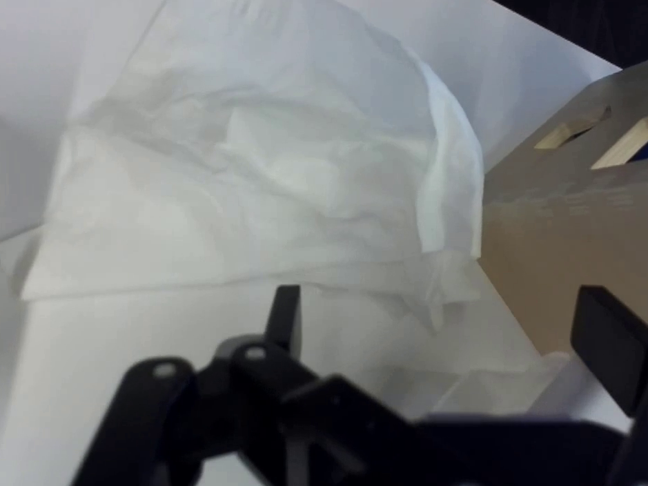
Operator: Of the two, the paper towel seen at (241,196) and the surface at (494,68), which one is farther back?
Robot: The surface at (494,68)
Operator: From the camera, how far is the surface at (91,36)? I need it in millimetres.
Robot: 216 millimetres
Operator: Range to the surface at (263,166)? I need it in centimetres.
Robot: 21.4 centimetres
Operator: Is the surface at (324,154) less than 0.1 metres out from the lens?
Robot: No
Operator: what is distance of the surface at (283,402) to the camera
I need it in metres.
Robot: 0.094 metres
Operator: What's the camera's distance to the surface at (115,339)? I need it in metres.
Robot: 0.224 metres
